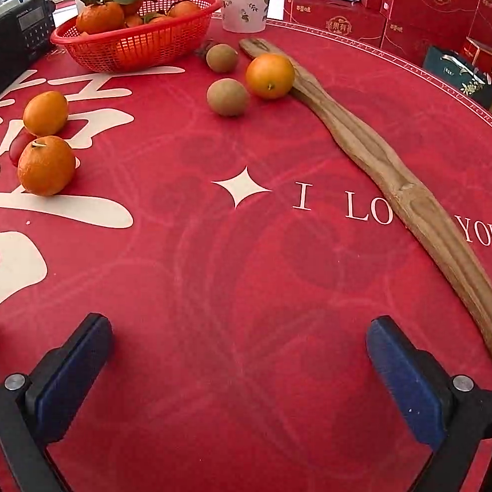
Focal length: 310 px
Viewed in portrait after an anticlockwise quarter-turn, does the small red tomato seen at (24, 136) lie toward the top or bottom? bottom
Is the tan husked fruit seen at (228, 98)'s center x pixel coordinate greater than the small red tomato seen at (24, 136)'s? yes
